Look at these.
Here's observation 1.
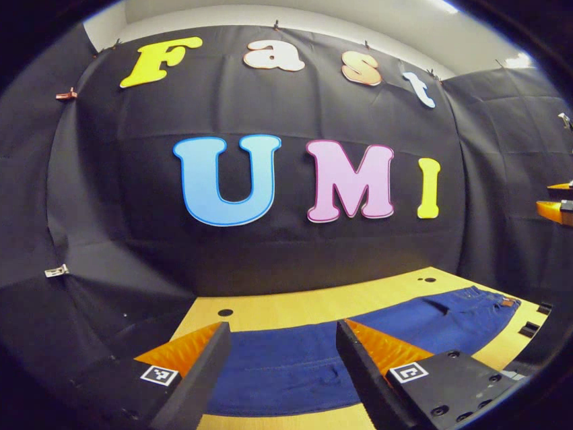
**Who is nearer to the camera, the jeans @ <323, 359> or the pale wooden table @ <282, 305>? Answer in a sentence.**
Comparing how far the jeans @ <323, 359> and the pale wooden table @ <282, 305> are from the camera, the nearer is the jeans.

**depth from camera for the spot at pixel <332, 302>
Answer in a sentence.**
From the viewpoint of this photo, the spot at pixel <332, 302> is 66.9 cm away.

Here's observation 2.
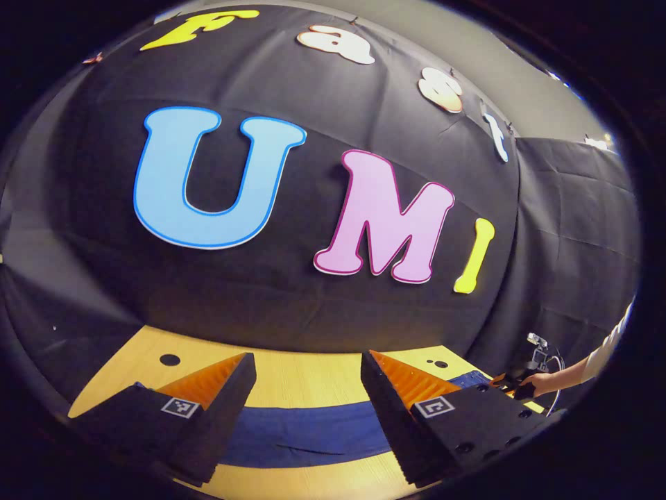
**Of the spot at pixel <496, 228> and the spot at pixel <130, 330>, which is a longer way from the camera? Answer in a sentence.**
Comparing how far the spot at pixel <496, 228> and the spot at pixel <130, 330> are from the camera, the farther is the spot at pixel <496, 228>.

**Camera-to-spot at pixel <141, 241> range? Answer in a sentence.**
Seen from the camera, the spot at pixel <141, 241> lies at a depth of 32.2 cm.

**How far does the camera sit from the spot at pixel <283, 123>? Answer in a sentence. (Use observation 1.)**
The distance between the lens and the spot at pixel <283, 123> is 61.8 cm.

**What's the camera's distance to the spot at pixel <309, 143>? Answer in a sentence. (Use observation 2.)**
The spot at pixel <309, 143> sits 38.4 cm from the camera.

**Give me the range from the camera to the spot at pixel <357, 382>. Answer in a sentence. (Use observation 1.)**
The estimated depth of the spot at pixel <357, 382> from the camera is 8.1 cm.

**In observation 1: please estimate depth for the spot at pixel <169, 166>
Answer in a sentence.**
The image puts the spot at pixel <169, 166> at a depth of 55.4 cm.

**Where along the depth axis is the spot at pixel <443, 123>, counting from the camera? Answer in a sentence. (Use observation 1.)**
The depth of the spot at pixel <443, 123> is 77.0 cm.

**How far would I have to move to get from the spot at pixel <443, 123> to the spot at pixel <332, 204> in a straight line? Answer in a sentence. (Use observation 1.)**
The spot at pixel <332, 204> lies at a distance from the spot at pixel <443, 123> of about 80.4 cm.

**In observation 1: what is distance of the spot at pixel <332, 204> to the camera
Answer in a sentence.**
Seen from the camera, the spot at pixel <332, 204> lies at a depth of 68.6 cm.

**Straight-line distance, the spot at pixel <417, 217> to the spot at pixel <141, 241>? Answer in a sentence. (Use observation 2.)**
The segment joining the spot at pixel <417, 217> and the spot at pixel <141, 241> has a length of 61.4 cm.

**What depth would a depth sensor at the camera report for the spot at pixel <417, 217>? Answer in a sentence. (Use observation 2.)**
The spot at pixel <417, 217> sits 49.8 cm from the camera.

